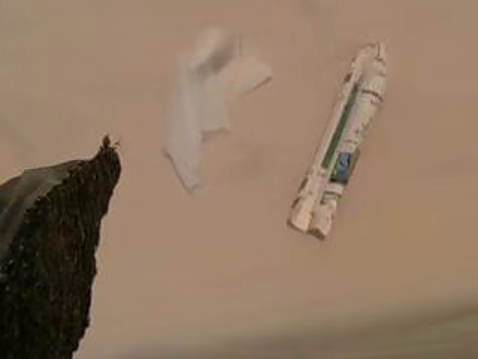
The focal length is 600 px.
Relative to the small white tube, which way is the crumpled white tissue in the photo: right or left?
=> Left.
Is the 5 cm opening of the gripper wide enough for the small white tube?
=> Yes.
